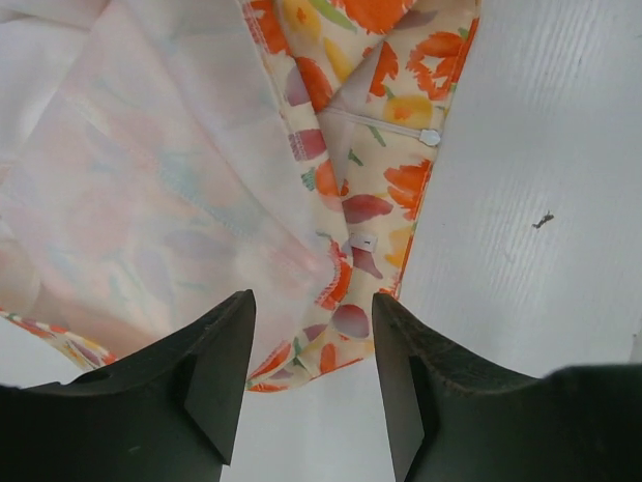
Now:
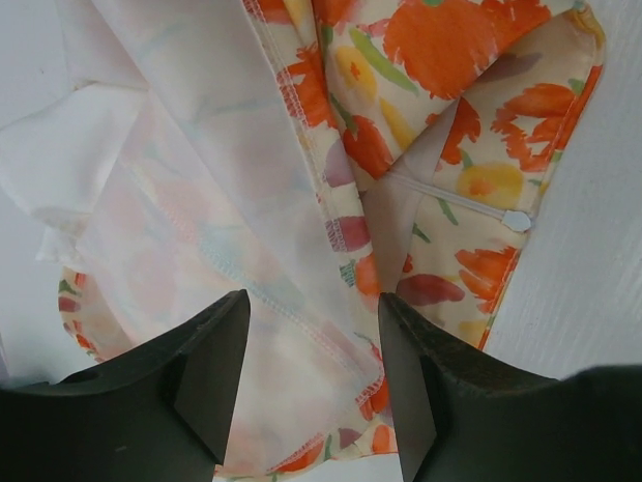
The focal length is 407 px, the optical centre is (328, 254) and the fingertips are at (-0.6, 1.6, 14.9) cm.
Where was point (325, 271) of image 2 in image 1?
[286, 181]
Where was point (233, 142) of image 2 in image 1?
[205, 62]
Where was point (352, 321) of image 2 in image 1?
[314, 222]
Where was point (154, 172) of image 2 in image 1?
[105, 103]
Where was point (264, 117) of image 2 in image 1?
[231, 42]
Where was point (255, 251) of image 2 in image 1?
[215, 175]
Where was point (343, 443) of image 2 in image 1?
[310, 338]
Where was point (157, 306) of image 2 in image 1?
[105, 245]
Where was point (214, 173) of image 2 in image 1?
[185, 91]
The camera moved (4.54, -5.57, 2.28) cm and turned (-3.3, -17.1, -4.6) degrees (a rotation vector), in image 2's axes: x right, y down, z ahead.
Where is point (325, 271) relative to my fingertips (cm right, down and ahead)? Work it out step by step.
Same point in image 1: (286, 181)
Lens distortion: small
Without the rotation = (286, 181) rotated by (3.3, 17.1, 4.6) degrees = (416, 157)
Disparity in y = 157 − 271 = -114 px
Pixels from centre = 157 − 254 = -97 px
Depth = (focal length × move down − pixels from centre × move ahead) ÷ disparity = (407 × (-5.57) − (-97) × 2.28) ÷ (-114) = (-2266.99 − (-221.16)) ÷ (-114) = -2045.83 ÷ (-114) = 17.9 cm
Right of the camera = (x − centre x) × depth ÷ focal length = (325 − 328) × 17.9 ÷ 407 = -0.1 cm
Down from the camera = (y − centre y) × depth ÷ focal length = (271 − 254) × 17.9 ÷ 407 = 0.7 cm
Offset = (right, down, depth) − fingertips = (-0.1, 0.7, 17.9) − (-0.6, 1.6, 14.9) = (0.5, -0.9, 3.0) cm
Would the fingertips close on that exact spot? no
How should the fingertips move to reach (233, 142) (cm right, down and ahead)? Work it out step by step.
Same point in image 1: (205, 62)
Lens distortion: small
Without the rotation = (205, 62) rotated by (3.3, 17.1, 4.6) degrees = (345, 36)
Disparity in x = 345 − 233 = 112 px
Pixels from centre = 345 − 328 = 17 px
Depth = (focal length × move right − pixels from centre × move ahead) ÷ disparity = (407 × 4.54 − 17 × 2.28) ÷ 112 = (1847.78 − 38.76) ÷ 112 = 1809.02 ÷ 112 = 16.2 cm
Right of the camera = (x − centre x) × depth ÷ focal length = (233 − 328) × 16.2 ÷ 407 = -3.8 cm
Down from the camera = (y − centre y) × depth ÷ focal length = (142 − 254) × 16.2 ÷ 407 = -4.5 cm
Offset = (right, down, depth) − fingertips = (-3.8, -4.5, 16.2) − (-0.6, 1.6, 14.9) = (-3.2, -6.1, 1.3) cm
Would the fingertips close on that exact spot? no
